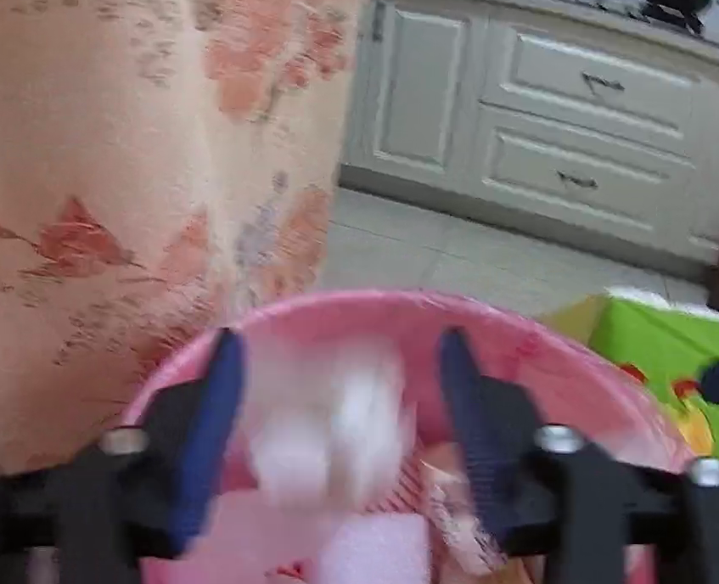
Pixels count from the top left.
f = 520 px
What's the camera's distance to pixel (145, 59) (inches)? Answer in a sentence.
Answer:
From the lens, pixel (145, 59) is about 7.4 inches away.
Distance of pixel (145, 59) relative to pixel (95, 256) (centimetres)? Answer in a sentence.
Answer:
Taking depth into account, pixel (95, 256) and pixel (145, 59) are 9.2 centimetres apart.
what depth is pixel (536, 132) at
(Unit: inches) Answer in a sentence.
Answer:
From where the picture was taken, pixel (536, 132) is about 59.5 inches away.
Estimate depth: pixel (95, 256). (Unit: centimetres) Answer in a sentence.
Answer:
Seen from the camera, pixel (95, 256) lies at a depth of 21.8 centimetres.
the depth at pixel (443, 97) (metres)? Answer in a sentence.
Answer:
In camera coordinates, pixel (443, 97) has a depth of 1.552 metres.
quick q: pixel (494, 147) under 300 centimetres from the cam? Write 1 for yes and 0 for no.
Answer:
1
